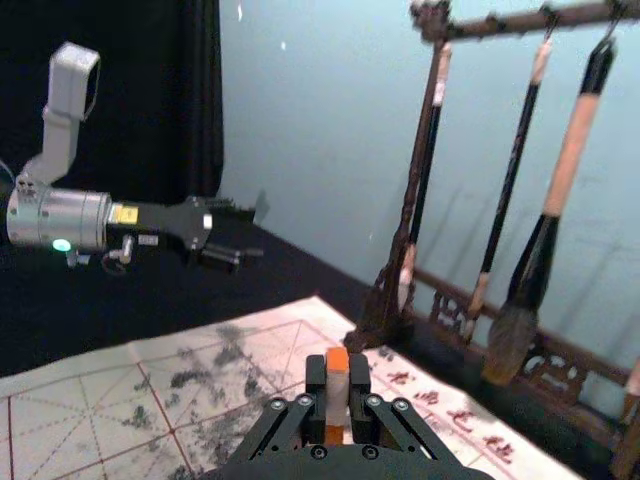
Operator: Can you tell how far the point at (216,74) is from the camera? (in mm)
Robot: 957
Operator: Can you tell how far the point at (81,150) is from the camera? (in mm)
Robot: 887
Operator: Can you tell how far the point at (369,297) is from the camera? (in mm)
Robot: 429
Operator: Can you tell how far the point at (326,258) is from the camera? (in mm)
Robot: 710
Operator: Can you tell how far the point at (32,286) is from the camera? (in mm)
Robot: 501
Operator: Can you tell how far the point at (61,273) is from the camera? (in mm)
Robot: 544
